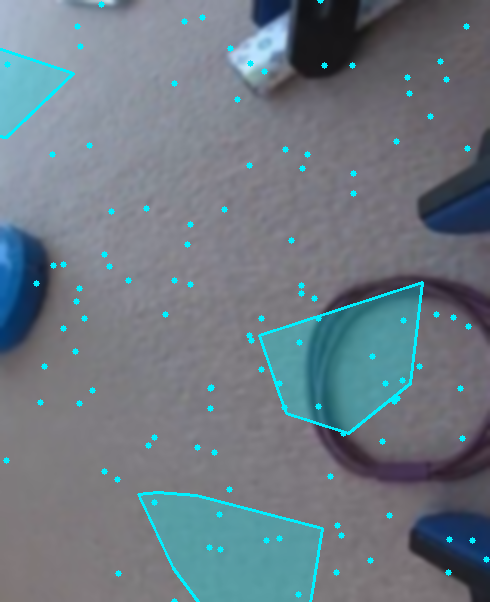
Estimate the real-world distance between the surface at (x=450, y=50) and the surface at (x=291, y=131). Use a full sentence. The segment joining the surface at (x=450, y=50) and the surface at (x=291, y=131) has a length of 5.4 centimeters.
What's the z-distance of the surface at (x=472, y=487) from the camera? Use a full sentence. The range from the camera to the surface at (x=472, y=487) is 11.4 centimeters.
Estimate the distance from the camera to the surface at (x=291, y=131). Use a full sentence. Seen from the camera, the surface at (x=291, y=131) lies at a depth of 16.5 centimeters.
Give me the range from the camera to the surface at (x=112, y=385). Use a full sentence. Measured from the camera, the surface at (x=112, y=385) is 17.3 centimeters away.
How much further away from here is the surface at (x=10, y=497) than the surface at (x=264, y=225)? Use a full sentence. From the viewpoint, the surface at (x=10, y=497) is farther than the surface at (x=264, y=225) by approximately 2.6 centimeters.
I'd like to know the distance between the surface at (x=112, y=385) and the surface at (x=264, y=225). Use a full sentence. The distance separating the surface at (x=112, y=385) and the surface at (x=264, y=225) is roughly 6.8 centimeters.
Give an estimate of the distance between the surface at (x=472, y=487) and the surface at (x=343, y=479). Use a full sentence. The surface at (x=472, y=487) and the surface at (x=343, y=479) are 3.1 centimeters apart.
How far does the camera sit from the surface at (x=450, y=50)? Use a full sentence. The surface at (x=450, y=50) sits 14.6 centimeters from the camera.
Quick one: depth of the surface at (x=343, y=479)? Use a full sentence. Along the camera's viewing axis, the surface at (x=343, y=479) is 13.0 centimeters out.
